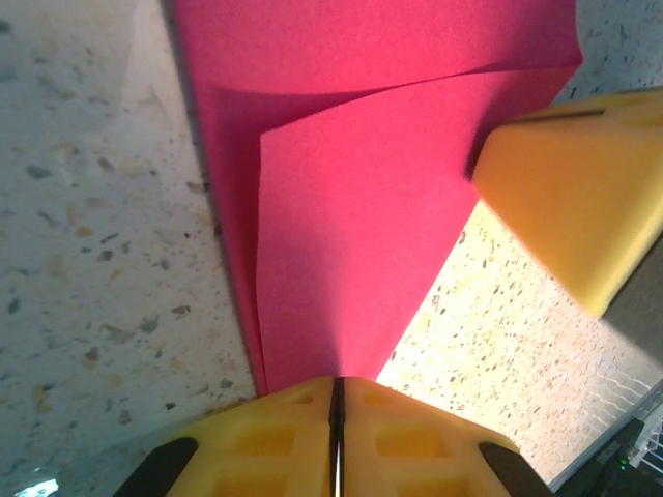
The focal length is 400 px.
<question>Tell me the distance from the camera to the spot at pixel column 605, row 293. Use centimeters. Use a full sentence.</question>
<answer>The estimated depth of the spot at pixel column 605, row 293 from the camera is 7.4 cm.</answer>
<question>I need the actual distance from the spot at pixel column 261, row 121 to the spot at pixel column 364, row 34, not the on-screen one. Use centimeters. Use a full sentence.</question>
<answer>Going straight from the spot at pixel column 261, row 121 to the spot at pixel column 364, row 34 covers 2.3 cm.</answer>
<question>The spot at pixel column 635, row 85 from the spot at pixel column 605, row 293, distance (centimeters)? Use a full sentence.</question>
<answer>distance from the spot at pixel column 635, row 85 to the spot at pixel column 605, row 293 is roughly 10.1 cm</answer>
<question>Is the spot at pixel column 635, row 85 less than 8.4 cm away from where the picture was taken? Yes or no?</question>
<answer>no</answer>
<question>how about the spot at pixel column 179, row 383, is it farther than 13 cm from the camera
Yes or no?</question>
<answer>no</answer>
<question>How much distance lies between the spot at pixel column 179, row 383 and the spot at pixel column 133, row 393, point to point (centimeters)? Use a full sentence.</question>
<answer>A string stretched from the spot at pixel column 179, row 383 to the spot at pixel column 133, row 393 would measure 0.7 cm.</answer>
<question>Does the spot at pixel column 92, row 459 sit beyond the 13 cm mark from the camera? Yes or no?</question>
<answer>no</answer>
